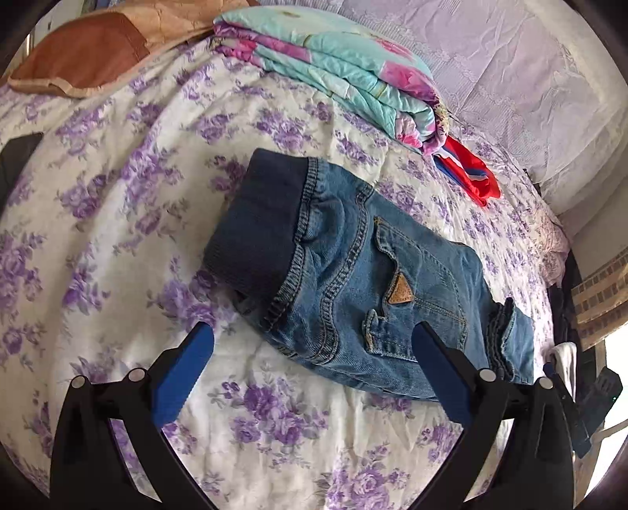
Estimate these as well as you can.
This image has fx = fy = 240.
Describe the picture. Two dark gripper fingers with blue pads are near a folded denim garment on a floral bedsheet, with a turquoise and pink floral bundle behind it.
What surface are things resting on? They are on a bed with a white sheet patterned with purple flowers.
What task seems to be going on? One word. Folding
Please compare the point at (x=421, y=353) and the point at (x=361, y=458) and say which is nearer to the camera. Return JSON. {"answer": "point at (x=421, y=353)"}
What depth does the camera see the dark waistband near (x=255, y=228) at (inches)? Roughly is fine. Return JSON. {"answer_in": 5}
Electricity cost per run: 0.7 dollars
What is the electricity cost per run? 0.7 dollars
